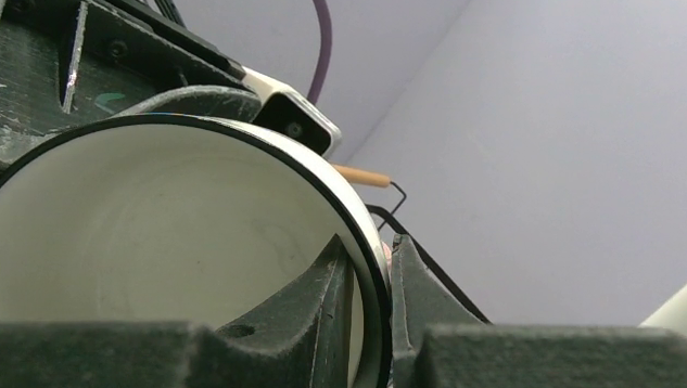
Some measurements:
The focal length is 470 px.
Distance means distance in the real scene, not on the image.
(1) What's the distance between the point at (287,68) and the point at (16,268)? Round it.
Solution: 0.71 m
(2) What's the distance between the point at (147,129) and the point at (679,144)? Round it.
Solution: 0.69 m
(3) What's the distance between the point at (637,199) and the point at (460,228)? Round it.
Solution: 0.28 m
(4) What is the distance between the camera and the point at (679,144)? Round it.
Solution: 0.59 m
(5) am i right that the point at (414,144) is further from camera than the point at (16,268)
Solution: yes
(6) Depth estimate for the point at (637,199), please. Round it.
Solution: 0.61 m
